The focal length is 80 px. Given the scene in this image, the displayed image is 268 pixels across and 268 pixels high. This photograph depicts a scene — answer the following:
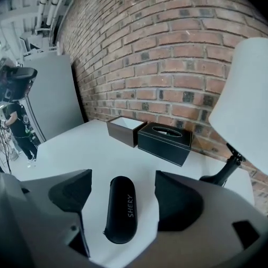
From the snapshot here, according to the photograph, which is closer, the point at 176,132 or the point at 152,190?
the point at 152,190

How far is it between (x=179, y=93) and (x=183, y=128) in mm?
151

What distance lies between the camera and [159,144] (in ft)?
0.95

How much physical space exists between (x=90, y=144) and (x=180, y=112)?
0.49 metres

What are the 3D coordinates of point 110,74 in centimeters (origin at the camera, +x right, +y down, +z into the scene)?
(-14.5, -38.4, 42.7)

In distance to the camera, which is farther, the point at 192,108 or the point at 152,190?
the point at 192,108

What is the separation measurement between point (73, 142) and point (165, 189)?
57.7 centimetres

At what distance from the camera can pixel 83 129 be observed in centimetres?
59.3

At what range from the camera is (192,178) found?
23.6cm

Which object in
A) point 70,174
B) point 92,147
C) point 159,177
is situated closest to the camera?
point 70,174

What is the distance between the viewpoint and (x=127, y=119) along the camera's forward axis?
1.639 feet

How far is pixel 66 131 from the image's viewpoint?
1.898 feet

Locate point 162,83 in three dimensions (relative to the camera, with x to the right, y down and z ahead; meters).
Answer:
(0.126, -0.213, 0.302)

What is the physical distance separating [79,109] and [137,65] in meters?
0.81

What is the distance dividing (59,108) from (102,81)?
1.856ft

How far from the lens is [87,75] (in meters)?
0.55

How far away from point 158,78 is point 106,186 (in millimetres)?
462

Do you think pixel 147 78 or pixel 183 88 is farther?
pixel 147 78

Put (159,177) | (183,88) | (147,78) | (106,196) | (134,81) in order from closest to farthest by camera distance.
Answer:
(159,177)
(106,196)
(183,88)
(147,78)
(134,81)

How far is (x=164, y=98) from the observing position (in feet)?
1.08

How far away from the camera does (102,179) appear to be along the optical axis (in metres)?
0.25

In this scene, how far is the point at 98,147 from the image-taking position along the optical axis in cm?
39.7

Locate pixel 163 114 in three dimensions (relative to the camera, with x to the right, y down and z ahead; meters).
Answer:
(0.142, -0.090, 0.369)
